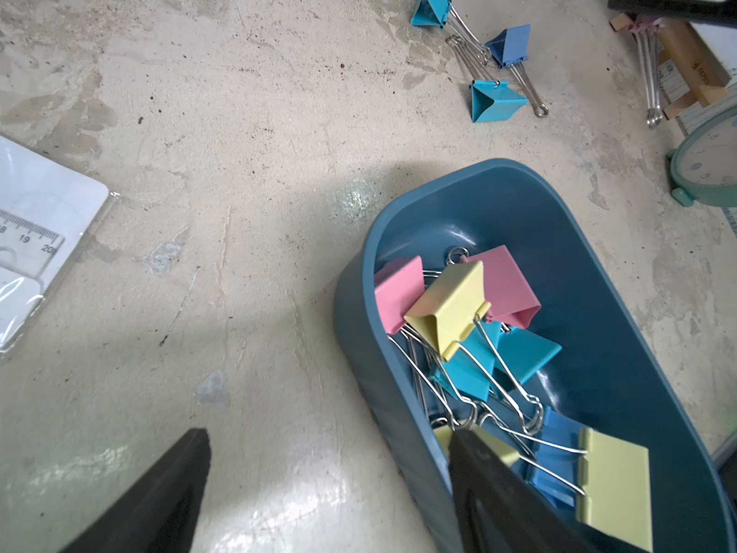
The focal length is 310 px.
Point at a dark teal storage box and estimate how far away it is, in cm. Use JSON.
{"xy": [490, 206], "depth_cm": 21.2}
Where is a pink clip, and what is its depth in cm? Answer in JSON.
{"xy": [400, 275], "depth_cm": 17.8}
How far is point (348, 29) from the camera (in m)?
0.253
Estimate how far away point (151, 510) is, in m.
0.065
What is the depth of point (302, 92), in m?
0.219
